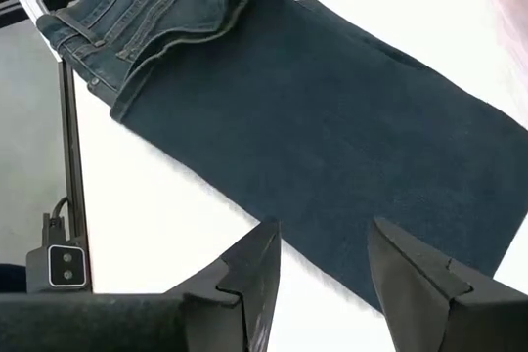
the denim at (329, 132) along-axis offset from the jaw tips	10 inches
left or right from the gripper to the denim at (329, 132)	Right
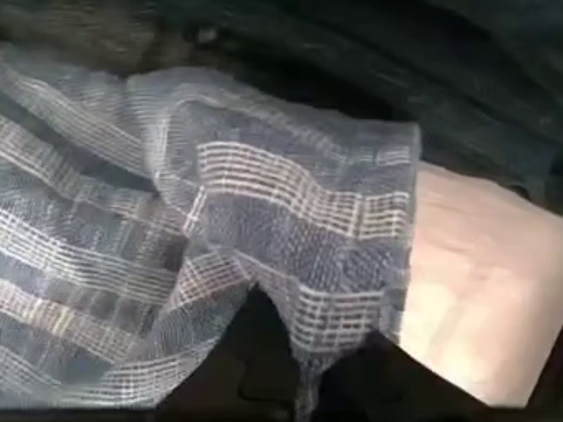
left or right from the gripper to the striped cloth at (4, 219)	Left
